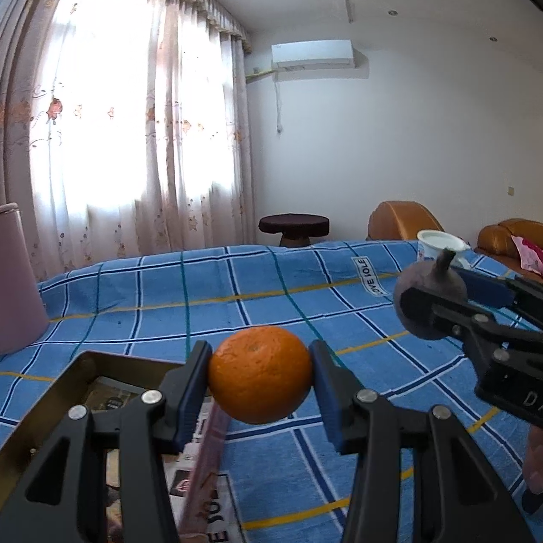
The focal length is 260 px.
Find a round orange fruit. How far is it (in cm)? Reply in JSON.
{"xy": [260, 374], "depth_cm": 9.2}
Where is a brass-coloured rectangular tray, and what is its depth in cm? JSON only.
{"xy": [67, 373], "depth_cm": 17.8}
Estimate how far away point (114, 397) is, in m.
0.205
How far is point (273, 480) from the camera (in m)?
0.141
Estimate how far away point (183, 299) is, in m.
0.389
